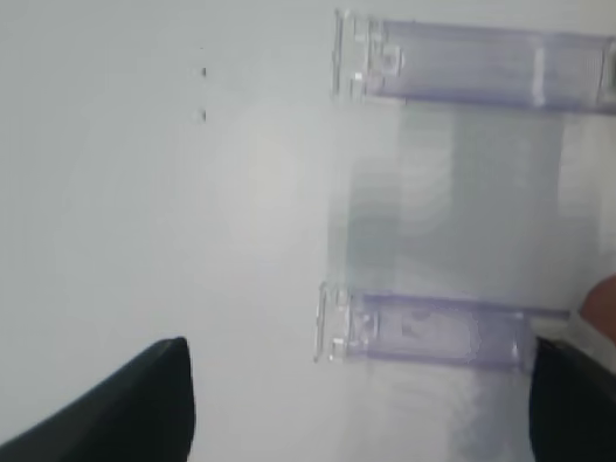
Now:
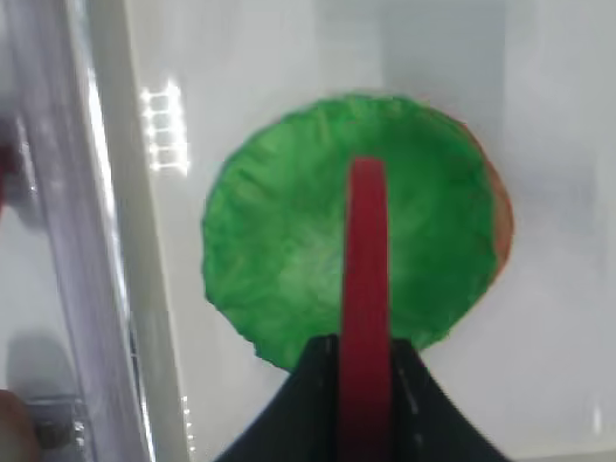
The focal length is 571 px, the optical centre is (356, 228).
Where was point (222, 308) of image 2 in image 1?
out of view
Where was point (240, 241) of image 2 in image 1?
out of view
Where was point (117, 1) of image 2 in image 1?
out of view
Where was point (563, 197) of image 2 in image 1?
out of view
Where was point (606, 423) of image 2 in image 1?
out of view
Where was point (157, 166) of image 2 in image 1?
out of view
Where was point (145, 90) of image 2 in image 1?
out of view
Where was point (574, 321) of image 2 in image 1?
out of view
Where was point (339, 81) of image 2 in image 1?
out of view
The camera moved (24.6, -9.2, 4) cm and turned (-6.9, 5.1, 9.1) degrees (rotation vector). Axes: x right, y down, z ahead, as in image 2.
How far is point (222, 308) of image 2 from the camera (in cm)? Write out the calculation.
Same point in image 1: out of view, so can't triangulate
Depth ≈ 23.3 cm
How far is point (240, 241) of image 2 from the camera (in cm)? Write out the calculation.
Same point in image 1: out of view, so can't triangulate
Depth ≈ 22.5 cm
